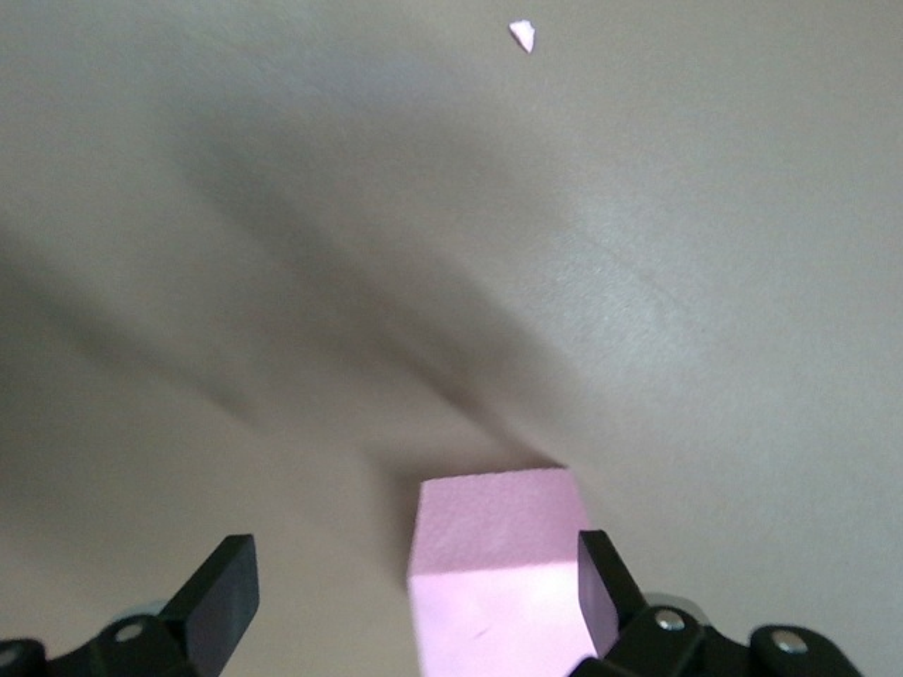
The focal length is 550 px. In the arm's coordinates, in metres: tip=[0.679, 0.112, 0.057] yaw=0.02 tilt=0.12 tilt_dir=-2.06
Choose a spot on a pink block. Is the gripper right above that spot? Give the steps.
Pink block: at (497, 573)
Spot straight below the gripper: (435, 455)
Error right in the picture ≈ 0.024 m
Error up in the picture ≈ -0.012 m
Picture right, in the arm's axes = (cos(yaw), sin(yaw)) = (cos(0.02), sin(0.02)) = (1.000, 0.020)
Picture up, in the arm's axes = (-sin(yaw), cos(yaw)) = (-0.020, 1.000)
Move = error right · picture right + error up · picture up = 0.024 · (1.000, 0.020) + (-0.012) · (-0.020, 1.000) = (0.024, -0.012) m
New position = tip + move = (0.679, 0.112) + (0.024, -0.012) = (0.703, 0.100) m
Distance to move = √(0.024² + (-0.012)²) = 0.027 m
Lined up (within 0.02 m)? 0.027 ≥ 0.02, so no
